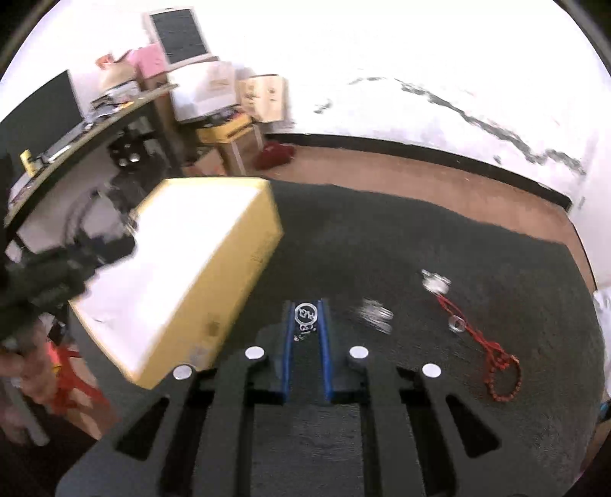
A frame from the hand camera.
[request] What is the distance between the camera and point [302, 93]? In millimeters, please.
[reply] I'd say 1331 mm.
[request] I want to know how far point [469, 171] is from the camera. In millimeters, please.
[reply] 1208 mm from the camera.
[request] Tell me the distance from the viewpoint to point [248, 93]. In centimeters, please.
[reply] The camera is 131.6 cm from point [248, 93].
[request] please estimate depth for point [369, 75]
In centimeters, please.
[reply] It's about 107.7 cm away.
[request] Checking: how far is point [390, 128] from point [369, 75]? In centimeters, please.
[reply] Close to 37.4 cm.
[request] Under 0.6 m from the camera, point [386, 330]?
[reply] Yep
